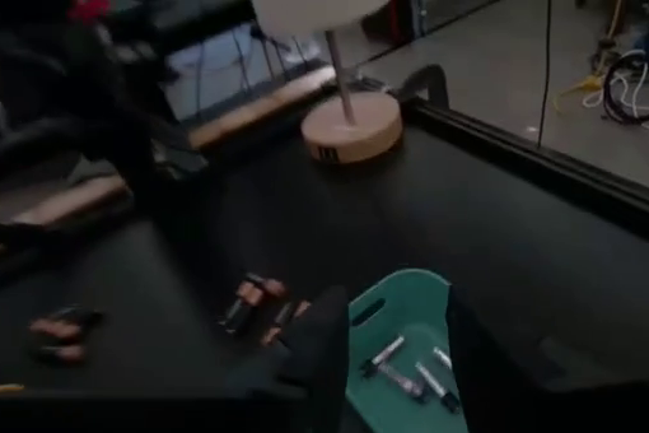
L/R offset to the teal tray at <400, 307> = 0.029 m to the right
gripper-frame vertical shift to the teal tray at <400, 307> = 0.119 m down
tool tip to the teal tray at <400, 307> along axis = 0.195 m
